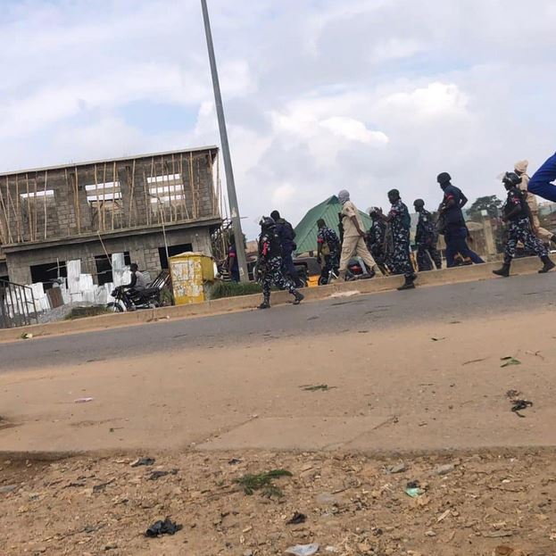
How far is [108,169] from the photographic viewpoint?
25828mm

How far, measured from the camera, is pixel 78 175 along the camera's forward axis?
2581cm

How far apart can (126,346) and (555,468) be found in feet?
22.1

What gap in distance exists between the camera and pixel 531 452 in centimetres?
297

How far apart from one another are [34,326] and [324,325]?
756 cm

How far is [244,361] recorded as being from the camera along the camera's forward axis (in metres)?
6.16

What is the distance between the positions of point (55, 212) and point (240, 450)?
2414 cm

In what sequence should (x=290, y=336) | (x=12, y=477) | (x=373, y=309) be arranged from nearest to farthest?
(x=12, y=477), (x=290, y=336), (x=373, y=309)

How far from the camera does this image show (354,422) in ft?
12.6

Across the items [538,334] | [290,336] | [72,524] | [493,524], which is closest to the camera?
[493,524]

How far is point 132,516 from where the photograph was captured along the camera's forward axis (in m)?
2.96

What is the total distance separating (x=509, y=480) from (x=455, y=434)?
2.09ft

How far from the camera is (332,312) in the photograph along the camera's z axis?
901cm

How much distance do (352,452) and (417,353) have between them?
7.37 feet

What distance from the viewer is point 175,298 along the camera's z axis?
1430cm

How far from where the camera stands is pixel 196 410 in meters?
4.61

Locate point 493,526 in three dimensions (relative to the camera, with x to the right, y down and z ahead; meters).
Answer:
(0.78, 0.90, 2.37)

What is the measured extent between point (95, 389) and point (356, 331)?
2832mm

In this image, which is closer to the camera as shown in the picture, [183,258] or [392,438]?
[392,438]

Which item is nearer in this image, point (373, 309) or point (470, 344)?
point (470, 344)

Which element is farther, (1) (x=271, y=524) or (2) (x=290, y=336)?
(2) (x=290, y=336)

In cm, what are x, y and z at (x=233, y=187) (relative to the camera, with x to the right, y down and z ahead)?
(-96, -195, 1415)

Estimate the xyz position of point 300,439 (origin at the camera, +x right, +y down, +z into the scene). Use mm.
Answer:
(125, 907, 3674)
